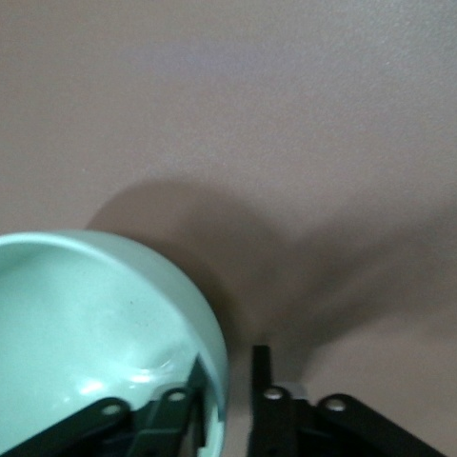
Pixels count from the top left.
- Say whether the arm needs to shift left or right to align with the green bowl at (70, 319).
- left
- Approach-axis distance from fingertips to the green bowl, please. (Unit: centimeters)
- around 2.2 cm
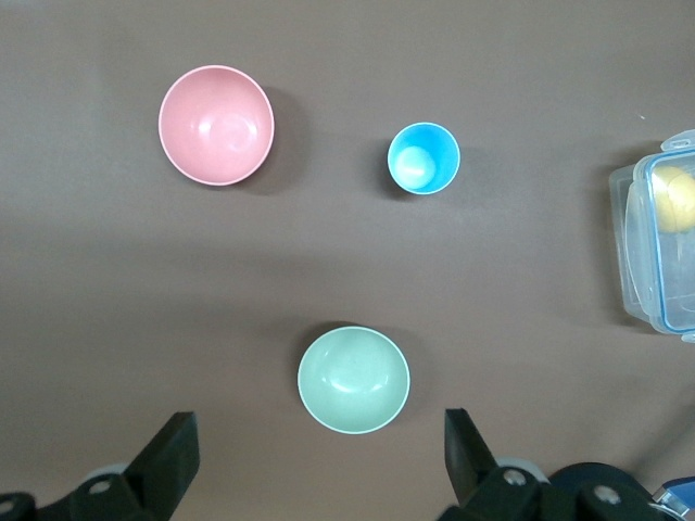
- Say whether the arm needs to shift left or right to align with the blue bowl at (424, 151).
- right
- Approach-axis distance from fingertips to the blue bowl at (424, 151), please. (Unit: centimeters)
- around 37.8 cm
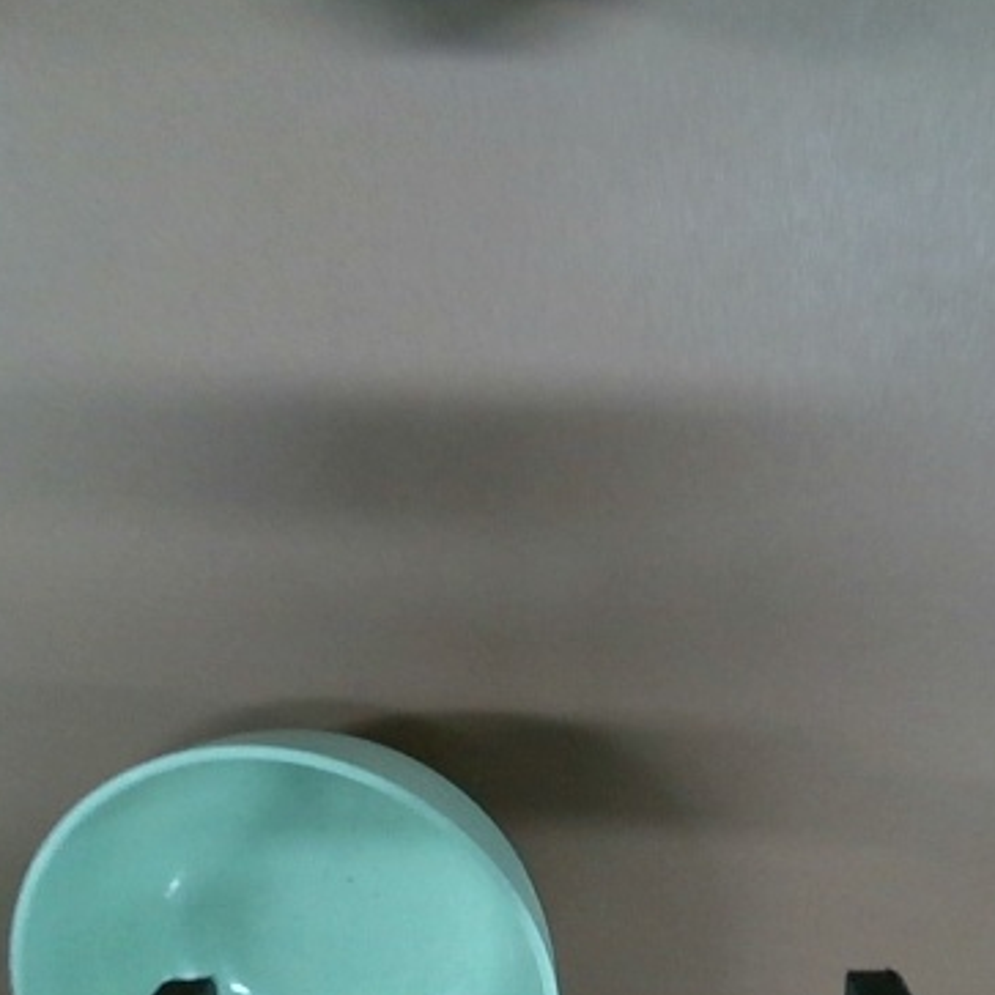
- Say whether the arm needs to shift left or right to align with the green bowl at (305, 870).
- left
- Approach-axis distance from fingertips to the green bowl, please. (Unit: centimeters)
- around 13.2 cm
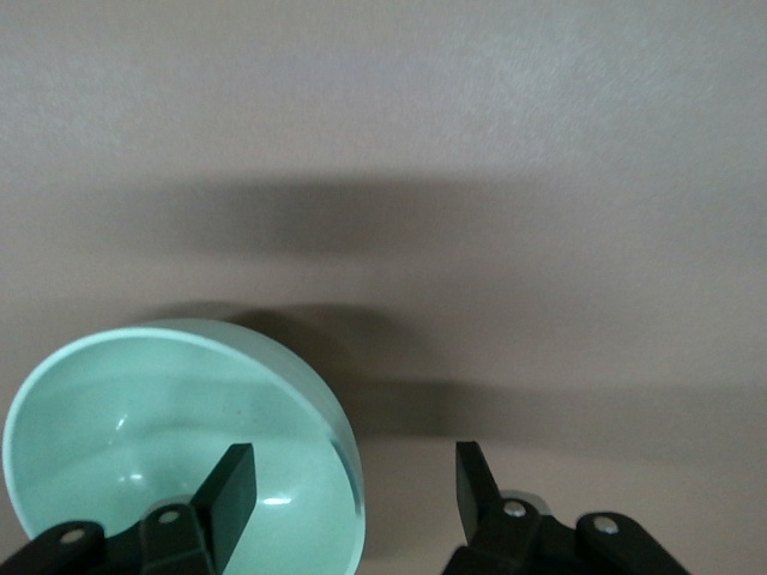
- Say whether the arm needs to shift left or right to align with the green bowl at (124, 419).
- left
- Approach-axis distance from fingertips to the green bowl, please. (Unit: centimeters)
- around 4.4 cm
